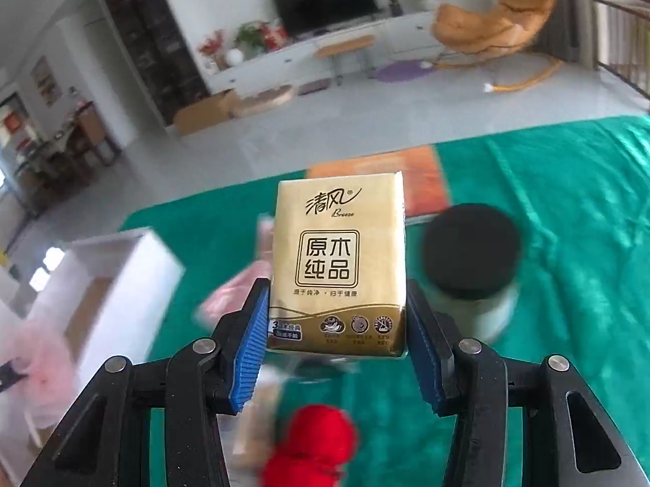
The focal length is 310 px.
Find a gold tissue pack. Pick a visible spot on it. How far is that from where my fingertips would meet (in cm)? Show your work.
Where the fingertips would meet: pixel (336, 291), depth: about 12.9 cm
Gold tissue pack: pixel (338, 232), depth: about 11.1 cm
Forward = object depth - fingertip depth = 11.1 - 12.9 = -1.8 cm
Right of the fingertips: about 0.1 cm
Down from the fingertips: about -2.7 cm
Distance = sqrt(forward^2 + right^2 + down^2) = sqrt((-1.8)^2 + 0.1^2 + (-2.7)^2) = 3.2 cm
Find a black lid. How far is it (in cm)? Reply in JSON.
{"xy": [470, 244], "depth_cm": 20.7}
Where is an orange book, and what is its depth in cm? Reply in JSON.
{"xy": [423, 175], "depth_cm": 42.3}
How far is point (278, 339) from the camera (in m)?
0.103
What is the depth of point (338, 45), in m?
2.325
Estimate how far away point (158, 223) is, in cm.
61.0
